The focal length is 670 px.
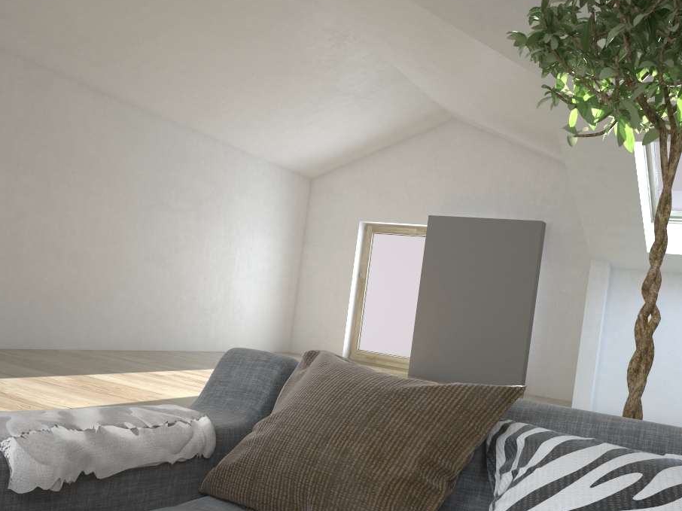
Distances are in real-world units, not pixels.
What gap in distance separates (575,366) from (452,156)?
341 cm

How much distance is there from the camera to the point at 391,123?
942 cm

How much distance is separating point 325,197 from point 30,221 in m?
4.74

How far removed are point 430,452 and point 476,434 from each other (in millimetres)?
94

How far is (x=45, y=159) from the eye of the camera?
22.9 feet

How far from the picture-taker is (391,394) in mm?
1222

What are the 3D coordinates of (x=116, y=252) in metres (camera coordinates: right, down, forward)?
(-2.51, -0.02, 7.74)

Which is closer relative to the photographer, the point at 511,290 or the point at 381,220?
the point at 511,290

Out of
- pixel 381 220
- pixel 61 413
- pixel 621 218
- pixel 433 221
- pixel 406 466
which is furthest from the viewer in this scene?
pixel 381 220

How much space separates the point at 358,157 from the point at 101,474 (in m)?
9.43

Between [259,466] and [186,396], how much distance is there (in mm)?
4039

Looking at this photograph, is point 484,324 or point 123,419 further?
point 484,324

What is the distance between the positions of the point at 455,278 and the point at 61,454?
26.8 ft

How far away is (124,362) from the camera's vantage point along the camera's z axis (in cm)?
675

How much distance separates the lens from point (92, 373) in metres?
5.71

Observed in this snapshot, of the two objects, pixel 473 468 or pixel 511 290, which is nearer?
pixel 473 468

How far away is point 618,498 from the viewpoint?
36.1 inches

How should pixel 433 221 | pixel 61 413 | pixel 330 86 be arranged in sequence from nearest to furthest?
pixel 61 413 < pixel 330 86 < pixel 433 221

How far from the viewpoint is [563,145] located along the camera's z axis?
583 cm

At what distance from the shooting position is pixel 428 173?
9.74 m

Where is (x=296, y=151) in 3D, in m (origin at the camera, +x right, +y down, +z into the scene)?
(-0.61, -1.46, 9.75)

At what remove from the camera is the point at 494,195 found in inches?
361

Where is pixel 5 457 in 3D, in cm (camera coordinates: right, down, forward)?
(-50, 30, 101)
